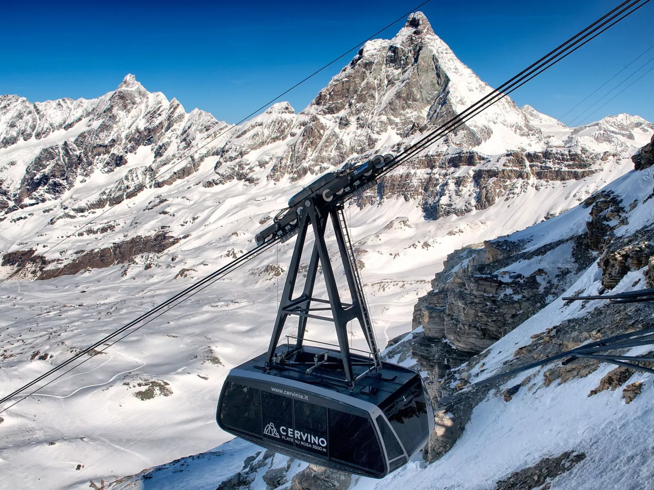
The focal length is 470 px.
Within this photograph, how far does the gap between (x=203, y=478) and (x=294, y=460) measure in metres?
10.00

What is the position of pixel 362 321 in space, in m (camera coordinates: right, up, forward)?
(0.88, -1.92, 11.74)

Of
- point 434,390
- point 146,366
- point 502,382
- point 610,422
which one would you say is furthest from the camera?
point 146,366

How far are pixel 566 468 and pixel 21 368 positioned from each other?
2797 inches

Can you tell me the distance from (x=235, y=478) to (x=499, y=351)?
19383 millimetres

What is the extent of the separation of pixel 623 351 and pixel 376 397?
7767 millimetres

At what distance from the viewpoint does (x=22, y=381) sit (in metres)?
59.8

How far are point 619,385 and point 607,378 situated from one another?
623 mm

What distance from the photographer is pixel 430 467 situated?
16050mm

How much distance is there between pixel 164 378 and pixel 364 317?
176ft

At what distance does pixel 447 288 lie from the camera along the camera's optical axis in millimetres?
38248

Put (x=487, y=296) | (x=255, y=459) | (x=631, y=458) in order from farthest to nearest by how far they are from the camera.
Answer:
(x=255, y=459)
(x=487, y=296)
(x=631, y=458)

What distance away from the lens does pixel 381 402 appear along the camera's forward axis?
10.2 metres

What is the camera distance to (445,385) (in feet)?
72.5

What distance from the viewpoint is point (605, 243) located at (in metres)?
27.1

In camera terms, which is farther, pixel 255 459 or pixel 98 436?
pixel 98 436

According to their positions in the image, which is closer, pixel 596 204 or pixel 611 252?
pixel 611 252

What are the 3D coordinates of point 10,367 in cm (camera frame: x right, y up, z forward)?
(-4215, -1632, 6258)

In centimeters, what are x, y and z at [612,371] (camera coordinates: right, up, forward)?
(740, -329, 1215)

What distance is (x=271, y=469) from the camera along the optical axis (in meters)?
29.1

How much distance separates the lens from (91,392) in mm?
54593

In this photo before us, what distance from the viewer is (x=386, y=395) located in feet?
34.4
